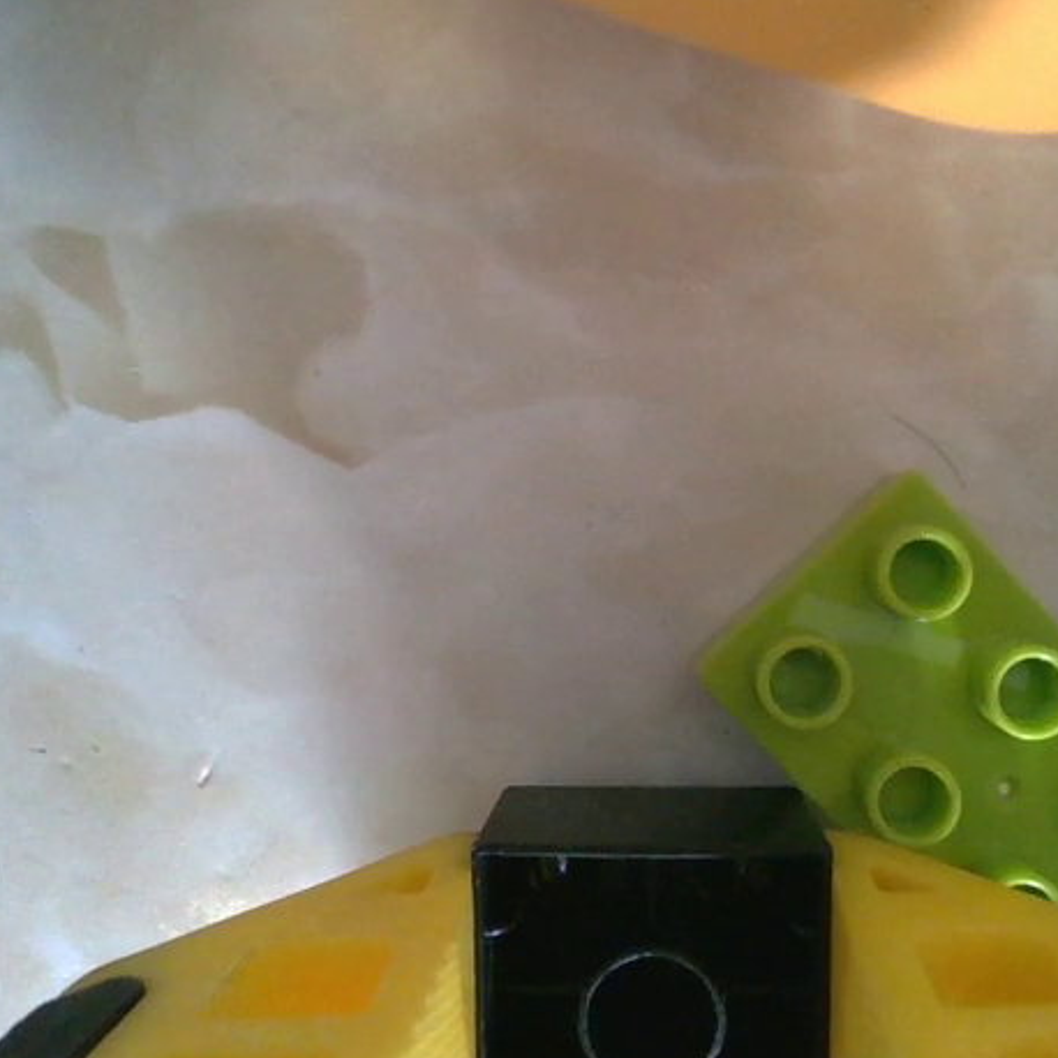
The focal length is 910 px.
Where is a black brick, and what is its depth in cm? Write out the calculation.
Pixel: (650, 883)
Opposite edges: (477, 936), (830, 936)
Apparent size = 830 - 477 = 353 px
True size ≈ 3.1 cm
Distance from the camera = focal length × true size / apparent size = 910 × 3.1 / 353 = 8.0 cm
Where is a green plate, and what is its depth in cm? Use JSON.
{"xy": [1008, 731], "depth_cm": 8.9}
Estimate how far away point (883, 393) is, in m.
0.103
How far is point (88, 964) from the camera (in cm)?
10.6
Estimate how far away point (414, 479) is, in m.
0.104
